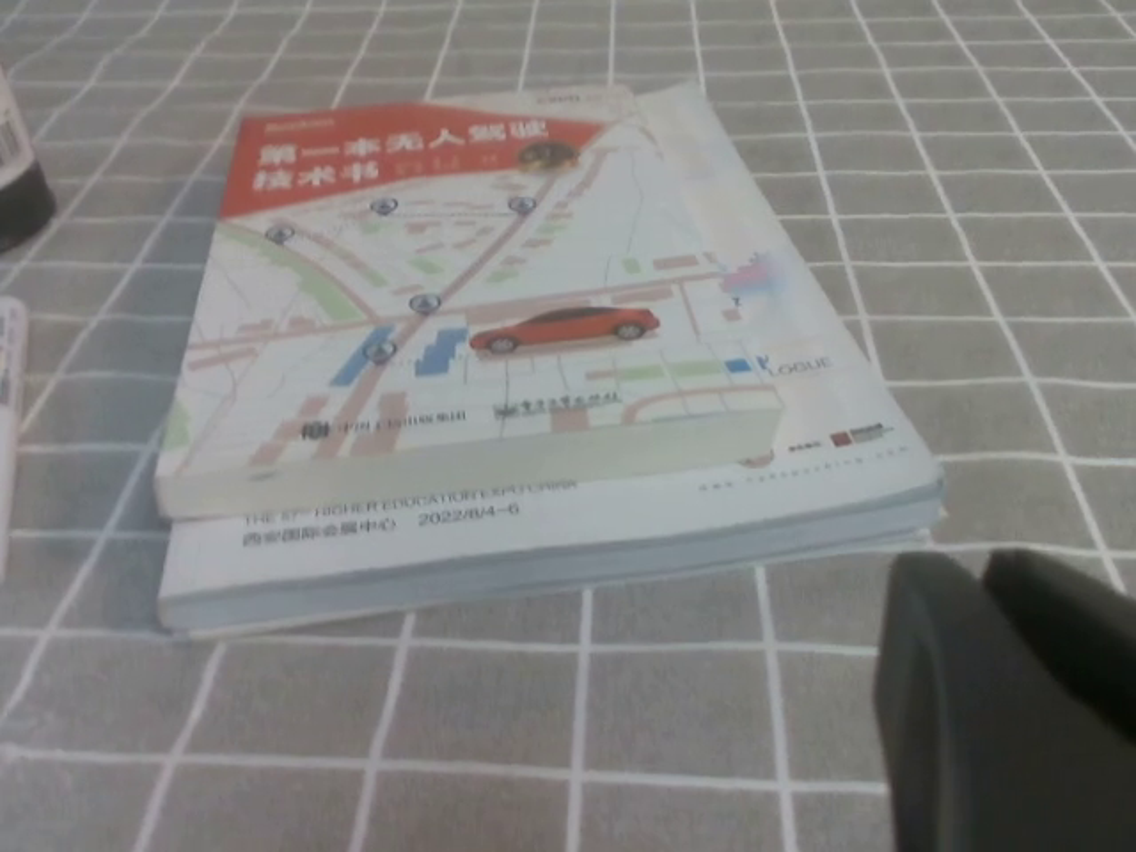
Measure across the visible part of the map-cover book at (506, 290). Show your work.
Actual span: about 20.1 cm
Opposite edges: (194, 319), (776, 266)
Span in the image = sqrt((776 - 194)^2 + (319 - 266)^2) = 584 px
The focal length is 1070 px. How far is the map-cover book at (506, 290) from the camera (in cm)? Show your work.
Depth = focal length * actual span / span in the image = 1070 * 20.1 / 584 = 36.8 cm
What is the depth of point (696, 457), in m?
0.31
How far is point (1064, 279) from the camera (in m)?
0.41
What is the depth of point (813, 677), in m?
0.27
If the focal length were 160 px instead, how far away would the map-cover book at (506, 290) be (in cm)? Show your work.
Depth = focal length * actual span / span in the image = 160 * 20.1 / 584 = 5.5 cm
